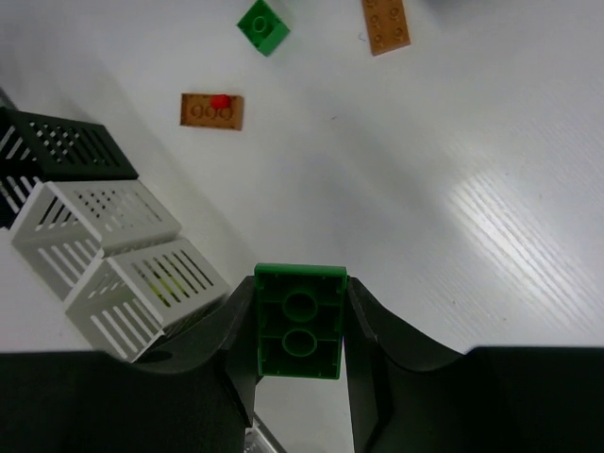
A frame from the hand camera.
> Estimate how far from the lens point (184, 303) is. Give it in millimetres. No need to be exact. Number only.
319
> At what distance from the camera does point (108, 251) appear? Give it in millimetres. No need to be exact. Number only.
299
> Point (241, 347) and point (39, 62): which one is nearer to the camera?
point (241, 347)
> What's the length of the vector from point (49, 229) to point (184, 303)? Give it in millimetres. No need to be exact. Number only.
158
> camera to point (49, 229) distance pls
Give it in millimetres. No need to be exact. Number only.
351
